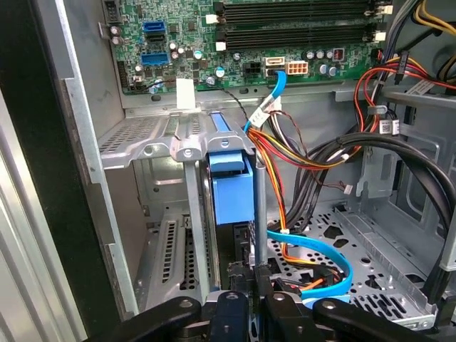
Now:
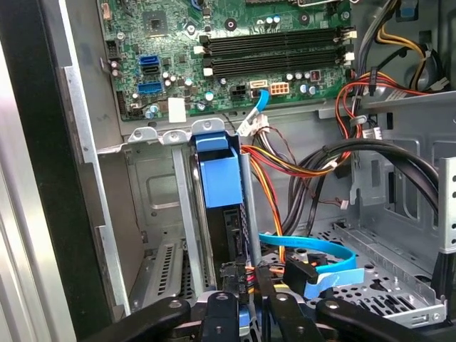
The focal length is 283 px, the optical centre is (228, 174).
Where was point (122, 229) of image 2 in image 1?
[126, 213]
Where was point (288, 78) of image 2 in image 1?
[309, 56]
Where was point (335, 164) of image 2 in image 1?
[347, 156]
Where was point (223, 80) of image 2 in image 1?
[236, 55]
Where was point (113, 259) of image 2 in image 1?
[122, 271]
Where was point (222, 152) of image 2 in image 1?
[237, 171]
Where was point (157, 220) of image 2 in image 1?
[159, 196]
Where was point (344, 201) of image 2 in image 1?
[348, 186]
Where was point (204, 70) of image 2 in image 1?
[217, 44]
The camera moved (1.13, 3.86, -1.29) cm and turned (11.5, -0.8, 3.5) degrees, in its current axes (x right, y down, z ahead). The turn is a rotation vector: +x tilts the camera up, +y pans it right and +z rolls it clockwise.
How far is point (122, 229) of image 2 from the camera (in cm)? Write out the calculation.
Match in image 1: (126, 213)
Lens distortion: small
Corrected for the turn = (126, 213) rotated by (-11.5, 0.8, -3.5) degrees = (130, 279)
Shift in y = 279 - 229 = 50 px
Pixels from centre = 279 - 174 = 105 px
Depth = (focal length · move down - pixels from centre · move ahead) / shift = (283 · 3.86 - 105 · (-1.29)) / 50 = (1092.38 - (-135.45)) / 50 = 1227.83 / 50 = 24.6 cm
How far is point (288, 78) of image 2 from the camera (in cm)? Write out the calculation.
Match in image 1: (309, 56)
Lens distortion: small
Corrected for the turn = (309, 56) rotated by (-11.5, 0.8, -3.5) degrees = (303, 114)
Shift in y = 114 - 78 = 36 px
Pixels from centre = 114 - 174 = -60 px
Depth = (focal length · move down - pixels from centre · move ahead) / shift = (283 · 3.86 - (-60) · (-1.29)) / 36 = (1092.38 - 77.4) / 36 = 1014.98 / 36 = 28.2 cm
